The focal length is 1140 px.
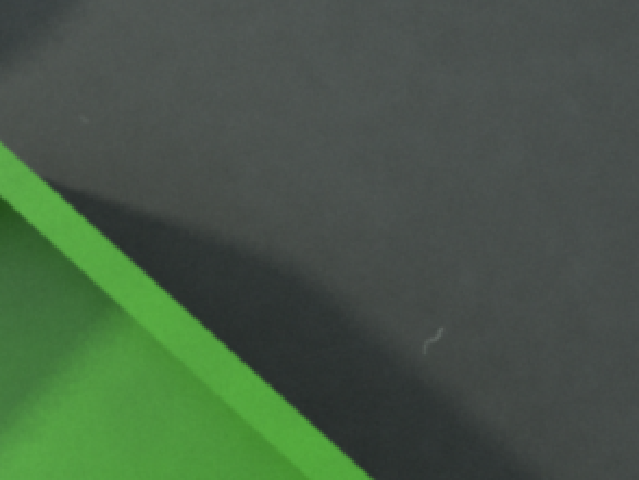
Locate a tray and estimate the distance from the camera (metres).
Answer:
[31, 465], 0.225 metres

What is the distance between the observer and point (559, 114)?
0.240 metres

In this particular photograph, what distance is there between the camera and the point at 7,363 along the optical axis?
0.752ft

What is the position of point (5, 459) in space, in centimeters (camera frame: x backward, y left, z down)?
(-22.5, 6.2, 4.3)

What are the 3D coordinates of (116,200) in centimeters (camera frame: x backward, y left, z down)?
(-23.9, 4.3, -0.8)

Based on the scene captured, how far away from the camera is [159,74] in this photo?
24.5cm

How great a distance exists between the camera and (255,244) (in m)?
0.236

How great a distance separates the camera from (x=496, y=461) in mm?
225

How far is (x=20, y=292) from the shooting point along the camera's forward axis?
23.2cm

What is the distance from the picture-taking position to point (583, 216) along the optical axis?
23.5cm

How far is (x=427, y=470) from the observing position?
225mm
